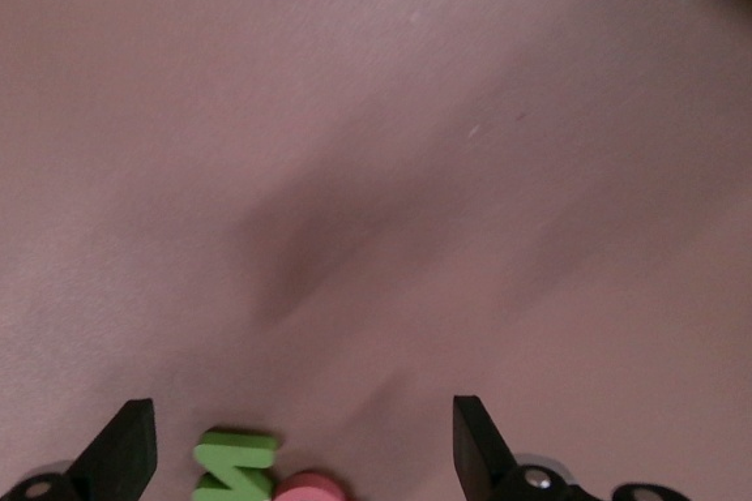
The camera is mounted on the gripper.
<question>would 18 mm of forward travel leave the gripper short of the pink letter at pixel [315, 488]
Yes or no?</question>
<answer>yes</answer>
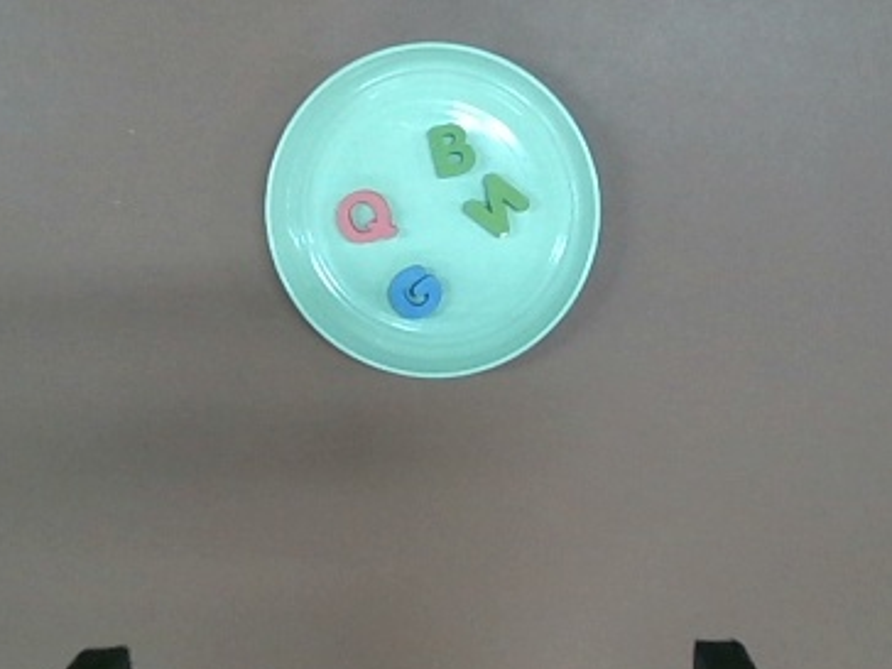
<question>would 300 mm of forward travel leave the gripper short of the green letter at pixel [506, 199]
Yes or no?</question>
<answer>yes</answer>
